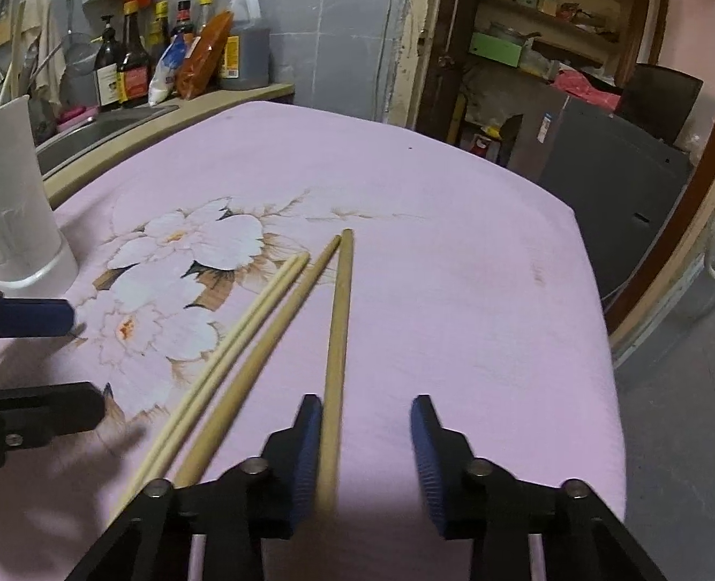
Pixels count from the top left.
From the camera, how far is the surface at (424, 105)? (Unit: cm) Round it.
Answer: The surface at (424, 105) sits about 67 centimetres away.
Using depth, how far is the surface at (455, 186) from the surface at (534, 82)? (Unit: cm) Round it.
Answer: Just about 167 centimetres.
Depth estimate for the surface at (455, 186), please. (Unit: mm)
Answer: Close to 278 millimetres.
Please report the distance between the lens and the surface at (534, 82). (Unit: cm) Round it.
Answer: Somewhere near 130 centimetres.
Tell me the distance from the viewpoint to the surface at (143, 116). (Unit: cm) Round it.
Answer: Estimated at 44 centimetres.
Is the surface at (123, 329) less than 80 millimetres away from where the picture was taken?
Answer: No.
